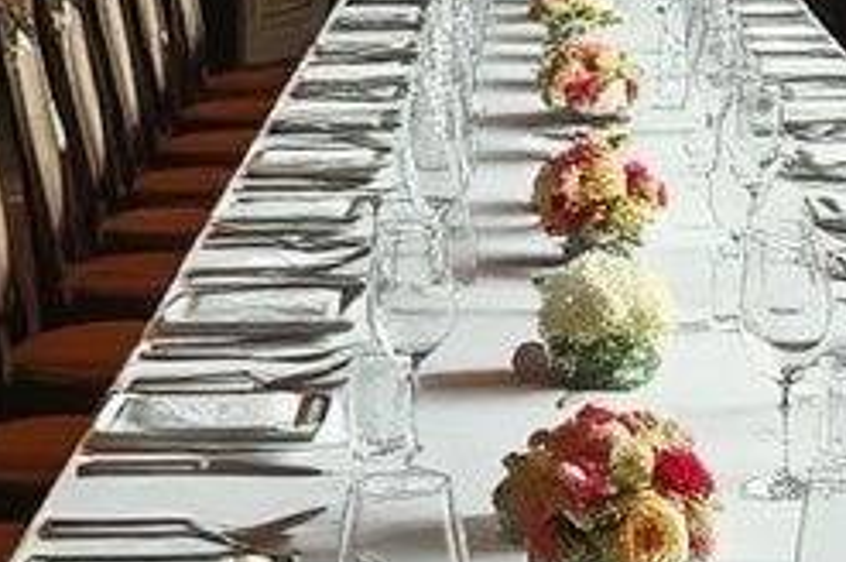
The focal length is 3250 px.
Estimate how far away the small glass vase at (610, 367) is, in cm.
363.0
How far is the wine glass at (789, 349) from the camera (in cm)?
334.6
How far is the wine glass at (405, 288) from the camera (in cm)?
349.0
